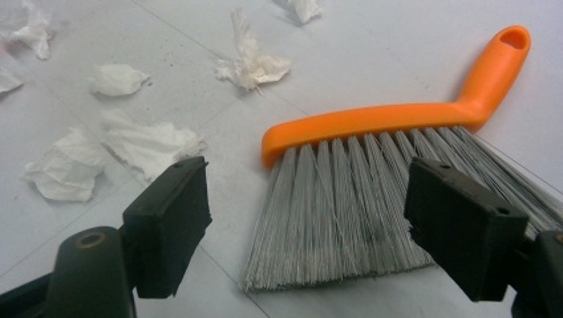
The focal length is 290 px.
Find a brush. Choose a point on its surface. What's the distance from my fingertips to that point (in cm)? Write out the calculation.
Where the fingertips would meet: at (303, 175), depth ≈ 11.2 cm
Brush: at (333, 237), depth ≈ 11.9 cm
Forward = object depth - fingertip depth = 11.9 - 11.2 = 0.7 cm
Right of the fingertips ≈ 1.3 cm
Down from the fingertips ≈ 2.6 cm
Distance = √(forward² + right² + down²) = √(0.7² + 1.3² + 2.6²) = 3.0 cm
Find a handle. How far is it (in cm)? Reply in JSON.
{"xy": [499, 62], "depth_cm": 17.3}
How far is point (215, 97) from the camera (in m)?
0.18
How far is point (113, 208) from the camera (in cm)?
13.7
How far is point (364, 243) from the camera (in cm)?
11.8
